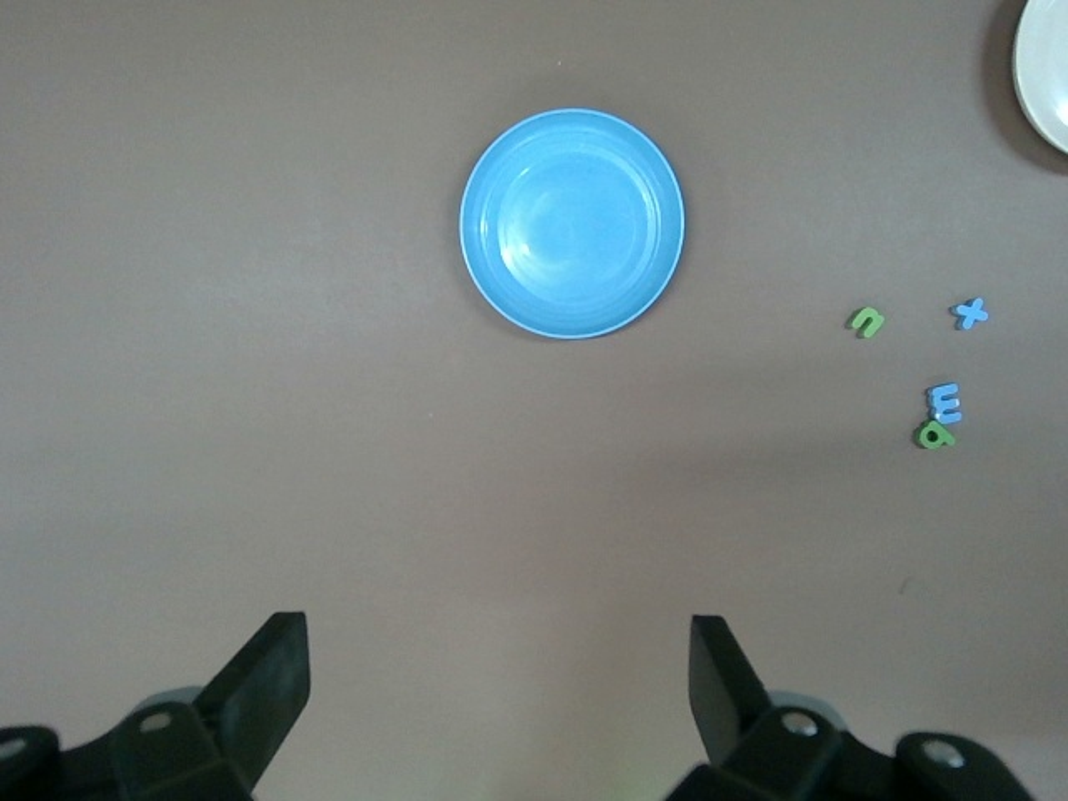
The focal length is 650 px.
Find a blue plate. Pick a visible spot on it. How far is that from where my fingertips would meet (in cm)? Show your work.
Where the fingertips would meet: pixel (498, 652), depth ≈ 16.4 cm
Blue plate: pixel (573, 222), depth ≈ 59.1 cm
Forward = object depth - fingertip depth = 59.1 - 16.4 = 42.7 cm
Right of the fingertips ≈ 4.1 cm
Down from the fingertips ≈ -23.1 cm
Straight-line distance = sqrt(forward^2 + right^2 + down^2) = sqrt(42.7^2 + 4.1^2 + (-23.1)^2) = 48.7 cm
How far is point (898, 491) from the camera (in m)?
0.63
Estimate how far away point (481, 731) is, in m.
0.67
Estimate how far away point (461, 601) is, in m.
0.65
